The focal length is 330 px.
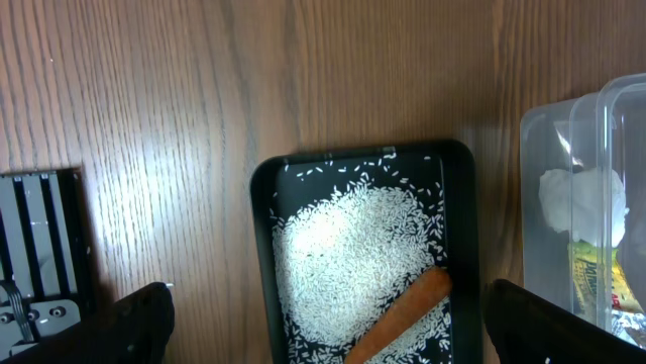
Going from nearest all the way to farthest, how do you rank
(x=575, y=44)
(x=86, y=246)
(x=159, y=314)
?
1. (x=159, y=314)
2. (x=86, y=246)
3. (x=575, y=44)

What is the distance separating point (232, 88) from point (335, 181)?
123mm

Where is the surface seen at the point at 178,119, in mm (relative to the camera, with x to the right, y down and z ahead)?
(-128, -55, 284)

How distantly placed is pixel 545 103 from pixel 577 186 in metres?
0.095

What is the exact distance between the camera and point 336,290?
1.027 ft

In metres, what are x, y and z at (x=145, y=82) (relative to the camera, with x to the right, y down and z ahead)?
(-0.153, -0.086, 0.277)

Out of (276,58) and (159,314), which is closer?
(159,314)

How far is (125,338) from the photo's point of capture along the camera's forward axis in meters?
0.075

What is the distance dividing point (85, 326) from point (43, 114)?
11.48 inches

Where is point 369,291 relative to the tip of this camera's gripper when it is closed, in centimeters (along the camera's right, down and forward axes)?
(4.4, 7.1, 22.1)

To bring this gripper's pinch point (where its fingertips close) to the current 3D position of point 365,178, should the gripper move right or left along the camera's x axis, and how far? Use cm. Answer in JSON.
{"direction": "right", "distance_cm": 3.8}

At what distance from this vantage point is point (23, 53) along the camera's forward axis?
265 mm

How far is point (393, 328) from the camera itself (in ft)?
0.997

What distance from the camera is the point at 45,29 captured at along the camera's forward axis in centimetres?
26.5

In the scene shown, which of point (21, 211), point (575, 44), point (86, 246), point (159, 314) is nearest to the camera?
point (159, 314)

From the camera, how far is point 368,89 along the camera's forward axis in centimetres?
29.8

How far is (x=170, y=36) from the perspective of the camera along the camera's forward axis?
27.5 centimetres

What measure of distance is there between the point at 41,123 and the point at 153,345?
28.4 cm

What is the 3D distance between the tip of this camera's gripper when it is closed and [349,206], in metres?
0.213

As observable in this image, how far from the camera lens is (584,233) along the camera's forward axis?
26.9cm

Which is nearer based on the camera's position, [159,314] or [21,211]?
[159,314]

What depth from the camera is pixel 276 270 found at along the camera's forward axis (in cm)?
30.6

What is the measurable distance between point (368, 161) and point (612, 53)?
0.266m

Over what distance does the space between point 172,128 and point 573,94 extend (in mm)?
382

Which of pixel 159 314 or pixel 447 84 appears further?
pixel 447 84

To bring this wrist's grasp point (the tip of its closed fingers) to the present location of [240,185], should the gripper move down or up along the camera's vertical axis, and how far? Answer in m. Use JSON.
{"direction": "up", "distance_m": 0.031}

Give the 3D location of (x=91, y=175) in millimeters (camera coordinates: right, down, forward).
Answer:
(-203, -6, 281)
